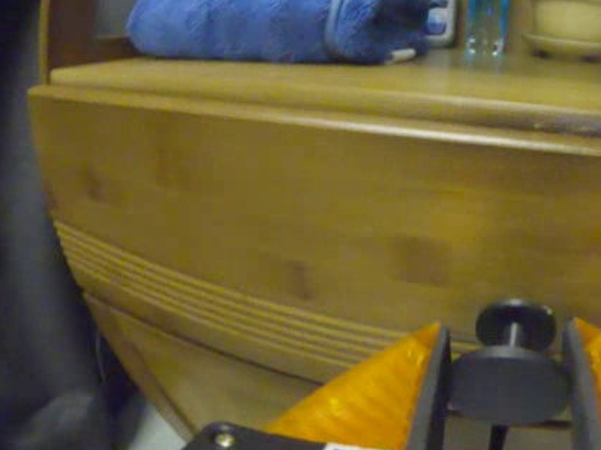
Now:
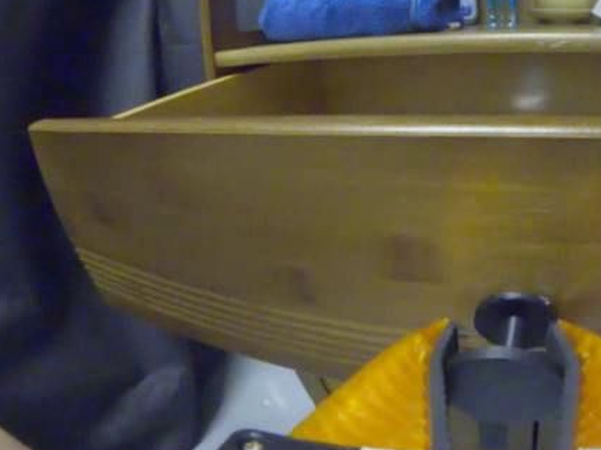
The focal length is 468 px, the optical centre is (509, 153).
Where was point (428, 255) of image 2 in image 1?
moved
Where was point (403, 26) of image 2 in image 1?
[312, 51]
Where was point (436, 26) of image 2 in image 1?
[367, 55]
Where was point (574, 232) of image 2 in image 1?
moved
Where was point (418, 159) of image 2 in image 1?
moved
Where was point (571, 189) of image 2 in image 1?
moved
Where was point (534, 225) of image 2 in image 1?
moved
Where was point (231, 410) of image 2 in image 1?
[147, 446]
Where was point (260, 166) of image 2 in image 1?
moved
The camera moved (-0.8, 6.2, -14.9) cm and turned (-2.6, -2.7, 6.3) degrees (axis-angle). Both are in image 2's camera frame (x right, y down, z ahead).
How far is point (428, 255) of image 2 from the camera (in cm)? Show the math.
In image 1: it moved, so can't triangulate
Estimated depth ≈ 15.2 cm
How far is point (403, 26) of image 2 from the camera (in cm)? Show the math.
In image 1: (312, 51)
Lens distortion: too large to triangulate
Estimated depth ≈ 36.3 cm
